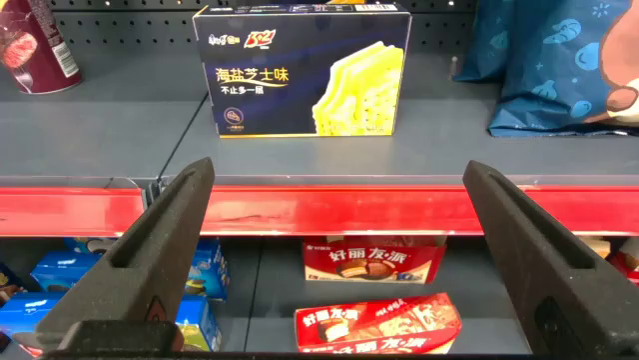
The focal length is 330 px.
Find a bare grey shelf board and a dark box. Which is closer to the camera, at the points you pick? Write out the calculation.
Bare grey shelf board: pixel (440, 139), depth ≈ 28.5 cm
Dark box: pixel (303, 61), depth ≈ 25.3 cm
Compare the depths: 25.3 < 28.5
Answer: dark box
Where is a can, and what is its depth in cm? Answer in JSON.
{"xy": [38, 61], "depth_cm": 35.7}
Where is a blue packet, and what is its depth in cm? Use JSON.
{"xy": [571, 84], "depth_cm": 26.2}
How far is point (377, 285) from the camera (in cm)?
62.6
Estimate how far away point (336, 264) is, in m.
0.617
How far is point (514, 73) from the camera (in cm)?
29.9
